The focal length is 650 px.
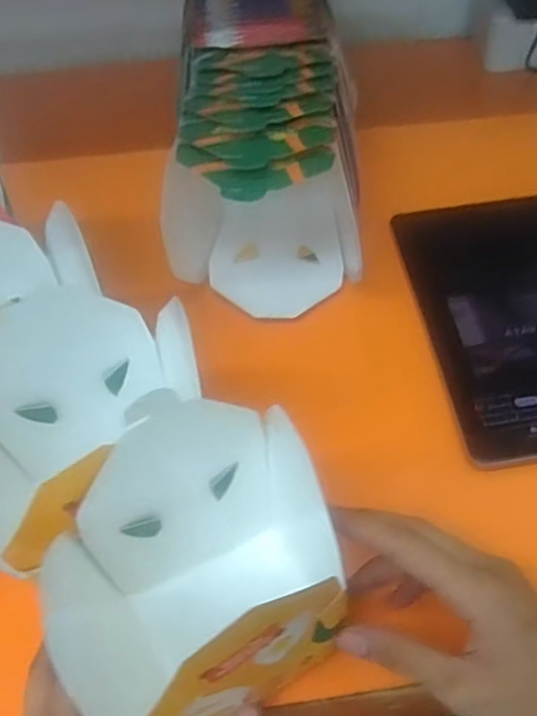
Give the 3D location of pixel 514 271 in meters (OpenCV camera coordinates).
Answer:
(0.180, -0.060, 0.481)

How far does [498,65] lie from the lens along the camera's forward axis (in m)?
0.69

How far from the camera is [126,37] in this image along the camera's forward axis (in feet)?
2.74

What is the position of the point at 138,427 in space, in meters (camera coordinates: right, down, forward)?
(-0.054, 0.032, 0.284)

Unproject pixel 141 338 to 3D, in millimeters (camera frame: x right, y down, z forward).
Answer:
(-69, -6, 392)

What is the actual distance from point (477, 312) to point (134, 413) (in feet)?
0.89

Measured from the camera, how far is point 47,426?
1.254ft

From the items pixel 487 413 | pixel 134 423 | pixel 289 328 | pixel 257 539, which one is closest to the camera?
pixel 134 423

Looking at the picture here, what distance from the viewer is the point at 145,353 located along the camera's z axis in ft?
1.29

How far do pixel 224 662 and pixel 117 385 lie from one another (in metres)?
0.20

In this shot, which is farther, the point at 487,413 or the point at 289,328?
the point at 289,328

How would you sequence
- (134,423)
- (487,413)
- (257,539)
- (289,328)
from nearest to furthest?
(134,423)
(257,539)
(487,413)
(289,328)

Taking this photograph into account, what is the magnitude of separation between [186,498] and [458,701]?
0.532ft

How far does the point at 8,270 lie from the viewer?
17.14 inches

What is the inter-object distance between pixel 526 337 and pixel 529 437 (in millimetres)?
85

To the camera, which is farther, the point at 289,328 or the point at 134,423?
the point at 289,328

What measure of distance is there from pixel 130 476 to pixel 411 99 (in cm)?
61.3

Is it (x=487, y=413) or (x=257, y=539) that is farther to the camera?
(x=487, y=413)

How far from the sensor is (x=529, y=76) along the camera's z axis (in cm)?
70.2

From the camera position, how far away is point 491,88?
72.9 centimetres

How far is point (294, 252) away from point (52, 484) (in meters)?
0.30

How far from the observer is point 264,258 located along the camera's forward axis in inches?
20.61

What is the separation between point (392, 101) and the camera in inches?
30.65
